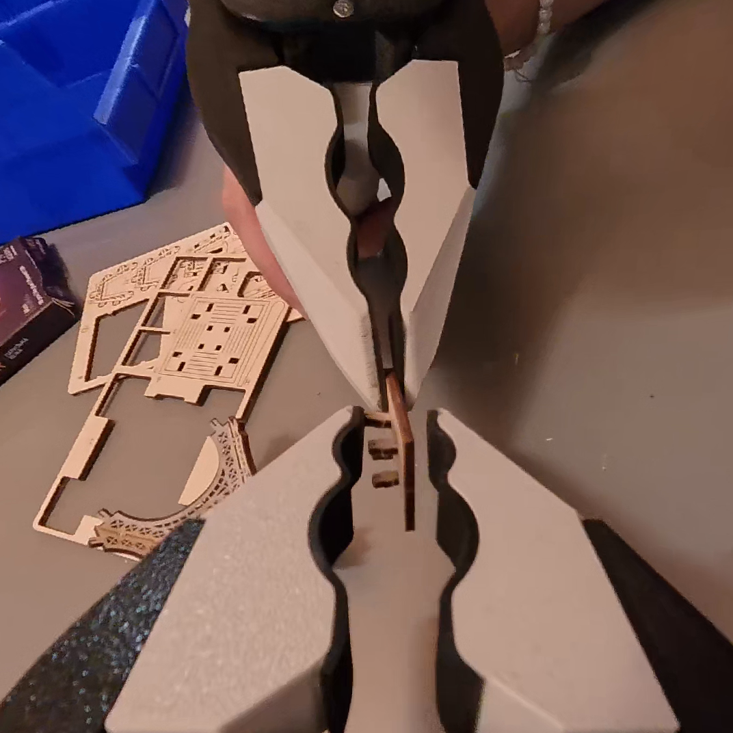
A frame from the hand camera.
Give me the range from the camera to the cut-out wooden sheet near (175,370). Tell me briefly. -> About 0.287 m from the camera.
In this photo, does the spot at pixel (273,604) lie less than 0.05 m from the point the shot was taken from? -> no
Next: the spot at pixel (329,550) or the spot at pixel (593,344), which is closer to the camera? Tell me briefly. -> It's the spot at pixel (329,550).
